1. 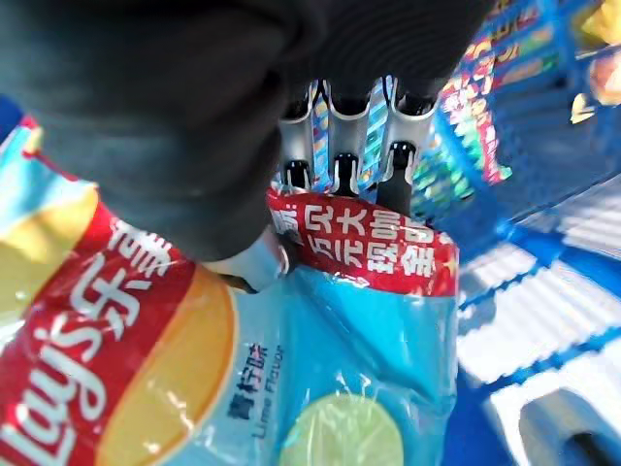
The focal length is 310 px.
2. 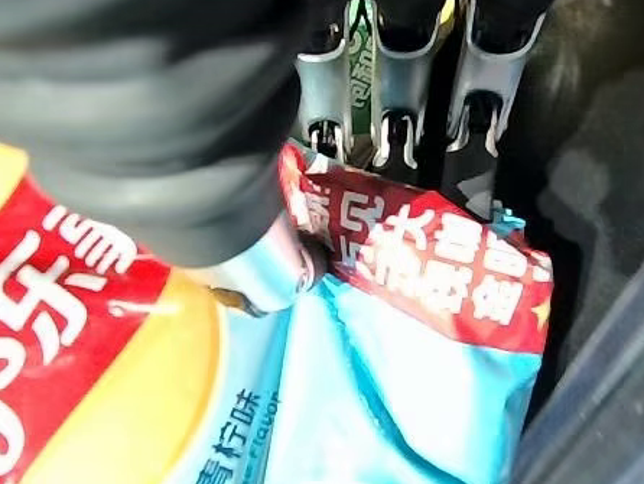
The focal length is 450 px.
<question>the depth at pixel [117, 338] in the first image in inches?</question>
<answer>3.2 inches.</answer>
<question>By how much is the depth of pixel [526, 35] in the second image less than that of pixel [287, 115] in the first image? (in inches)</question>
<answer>1.1 inches.</answer>
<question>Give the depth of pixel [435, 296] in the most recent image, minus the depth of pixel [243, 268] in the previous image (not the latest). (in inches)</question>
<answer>1.0 inches.</answer>
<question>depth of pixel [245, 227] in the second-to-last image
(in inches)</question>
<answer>2.8 inches.</answer>
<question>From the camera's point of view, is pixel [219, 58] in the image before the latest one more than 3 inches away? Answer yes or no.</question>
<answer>No.</answer>
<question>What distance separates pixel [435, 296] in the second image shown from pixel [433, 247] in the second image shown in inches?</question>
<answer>0.5 inches.</answer>
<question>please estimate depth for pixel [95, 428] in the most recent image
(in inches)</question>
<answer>3.8 inches.</answer>
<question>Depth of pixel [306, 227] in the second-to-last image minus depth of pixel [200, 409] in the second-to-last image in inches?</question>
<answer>1.5 inches.</answer>
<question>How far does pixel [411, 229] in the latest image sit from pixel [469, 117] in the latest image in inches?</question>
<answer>1.3 inches.</answer>
